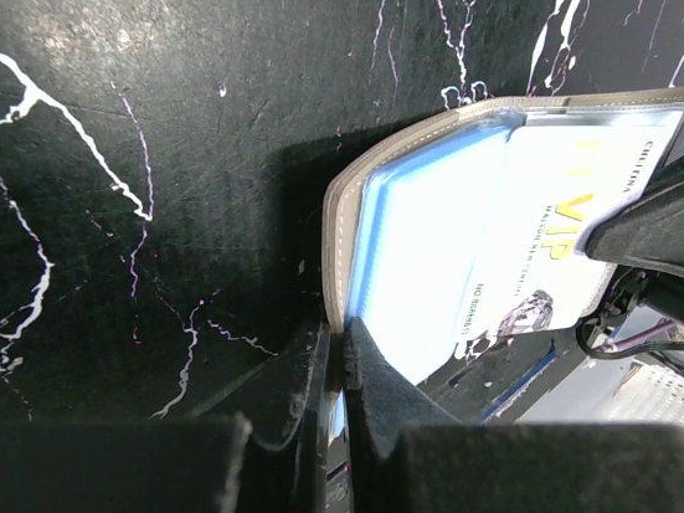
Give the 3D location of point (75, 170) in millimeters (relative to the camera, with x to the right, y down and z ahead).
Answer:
(-42, -14, 85)

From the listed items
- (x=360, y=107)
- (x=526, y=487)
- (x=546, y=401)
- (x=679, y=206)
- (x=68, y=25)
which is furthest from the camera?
(x=546, y=401)

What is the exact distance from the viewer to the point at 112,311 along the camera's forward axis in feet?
0.34

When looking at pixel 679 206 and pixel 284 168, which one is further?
pixel 679 206

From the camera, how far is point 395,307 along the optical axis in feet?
0.51

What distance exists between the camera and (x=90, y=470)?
1.25 inches

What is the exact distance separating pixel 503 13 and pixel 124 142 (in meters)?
0.10

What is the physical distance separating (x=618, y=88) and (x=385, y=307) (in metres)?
0.15

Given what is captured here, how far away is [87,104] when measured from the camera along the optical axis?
8.1 cm

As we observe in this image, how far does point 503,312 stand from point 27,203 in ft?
0.56

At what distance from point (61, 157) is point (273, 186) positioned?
44mm

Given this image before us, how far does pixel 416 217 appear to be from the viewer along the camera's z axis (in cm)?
13.9

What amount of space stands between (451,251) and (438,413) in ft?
0.29

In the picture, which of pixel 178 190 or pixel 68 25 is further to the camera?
pixel 178 190

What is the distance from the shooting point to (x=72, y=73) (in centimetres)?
7.7

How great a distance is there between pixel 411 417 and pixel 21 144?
0.07 metres

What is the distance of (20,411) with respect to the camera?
0.328 feet

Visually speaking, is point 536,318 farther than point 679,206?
Yes

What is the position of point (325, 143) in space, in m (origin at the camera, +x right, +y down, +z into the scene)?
(-0.004, -0.025, 0.120)

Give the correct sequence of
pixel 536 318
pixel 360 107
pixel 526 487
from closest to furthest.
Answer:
pixel 526 487 → pixel 360 107 → pixel 536 318

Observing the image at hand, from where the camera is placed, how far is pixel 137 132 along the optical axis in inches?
3.49

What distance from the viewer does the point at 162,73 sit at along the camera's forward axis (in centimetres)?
8.7

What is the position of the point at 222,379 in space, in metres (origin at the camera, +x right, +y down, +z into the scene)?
(-0.030, 0.031, 0.137)
